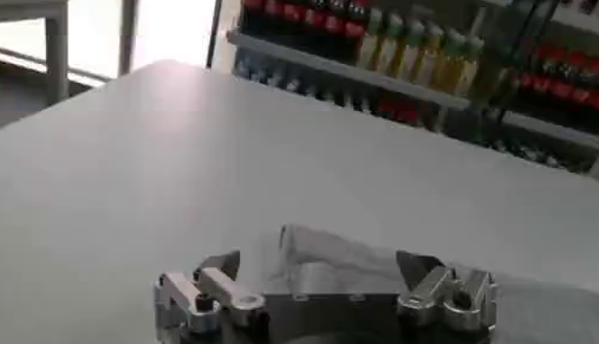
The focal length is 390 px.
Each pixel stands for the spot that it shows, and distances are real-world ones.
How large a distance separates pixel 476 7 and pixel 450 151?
125.1cm

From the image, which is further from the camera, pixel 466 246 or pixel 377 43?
pixel 377 43

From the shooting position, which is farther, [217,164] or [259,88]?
[259,88]

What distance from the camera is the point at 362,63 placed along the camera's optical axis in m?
1.36

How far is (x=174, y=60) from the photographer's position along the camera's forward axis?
0.66 metres

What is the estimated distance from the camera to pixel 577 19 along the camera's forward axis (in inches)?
48.78

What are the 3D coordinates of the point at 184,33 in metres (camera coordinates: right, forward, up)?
(-0.603, 2.029, 0.728)

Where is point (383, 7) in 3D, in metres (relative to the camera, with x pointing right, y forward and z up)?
(0.343, 1.575, 0.671)

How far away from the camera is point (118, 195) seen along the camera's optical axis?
0.31 meters

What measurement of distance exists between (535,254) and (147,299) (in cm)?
36.8

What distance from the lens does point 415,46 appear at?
1328mm

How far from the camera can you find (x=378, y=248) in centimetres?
32.7

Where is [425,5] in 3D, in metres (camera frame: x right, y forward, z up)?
(0.516, 1.573, 0.680)

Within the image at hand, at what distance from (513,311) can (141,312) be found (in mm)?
267

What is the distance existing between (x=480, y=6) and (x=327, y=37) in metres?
0.70

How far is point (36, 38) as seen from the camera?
2.15m

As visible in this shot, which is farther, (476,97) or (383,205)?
(476,97)

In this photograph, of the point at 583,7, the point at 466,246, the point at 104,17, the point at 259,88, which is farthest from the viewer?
the point at 104,17

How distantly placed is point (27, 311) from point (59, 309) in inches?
0.57

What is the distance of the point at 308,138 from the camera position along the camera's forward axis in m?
0.51

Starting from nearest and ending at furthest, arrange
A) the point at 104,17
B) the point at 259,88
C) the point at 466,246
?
the point at 466,246, the point at 259,88, the point at 104,17

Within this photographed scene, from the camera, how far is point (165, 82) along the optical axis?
559 millimetres

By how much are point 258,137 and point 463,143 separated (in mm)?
386
